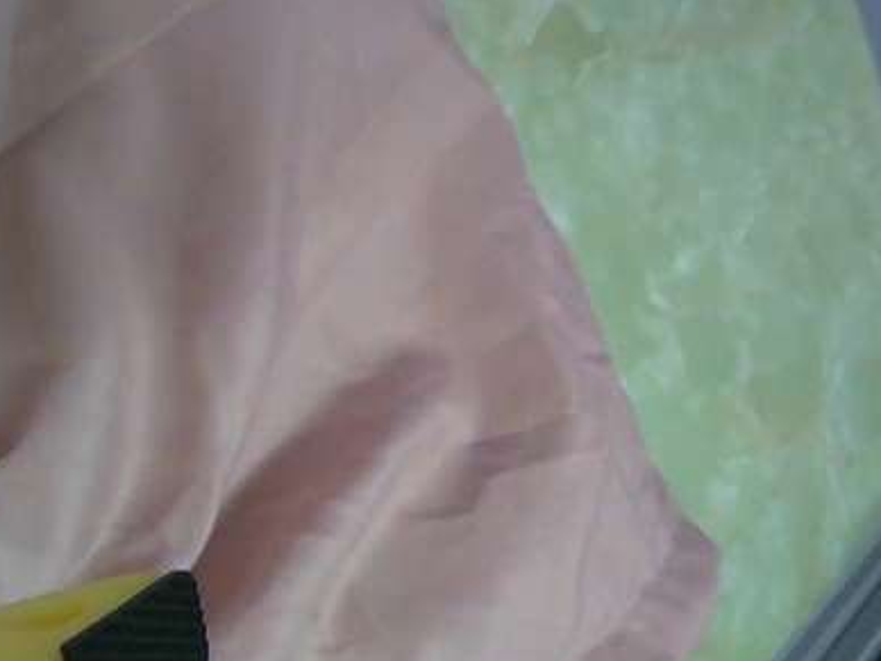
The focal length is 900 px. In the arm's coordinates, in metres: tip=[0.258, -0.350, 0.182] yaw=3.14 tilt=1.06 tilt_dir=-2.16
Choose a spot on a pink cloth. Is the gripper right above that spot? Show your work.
Pink cloth: at (203, 287)
Where the gripper would land: (149, 558)
Offset right in the picture ≈ 0.004 m
Offset up in the picture ≈ 0.058 m
Picture right, in the arm's axes = (cos(yaw), sin(yaw)) = (cos(3.14), sin(3.14)) = (-1.000, 0.002)
Picture up, in the arm's axes = (-sin(yaw), cos(yaw)) = (-0.002, -1.000)
Move = offset right × picture right + offset up × picture up = 0.004 × (-1.000, 0.002) + 0.058 × (-0.002, -1.000) = (-0.004, -0.058) m
Goal = tip + move = (0.258, -0.350) + (-0.004, -0.058) = (0.254, -0.408) m
Distance to move = √((-0.004)² + (-0.058)²) = 0.058 m
Lined up (within 0.02 m)? 0.058 ≥ 0.02, so no
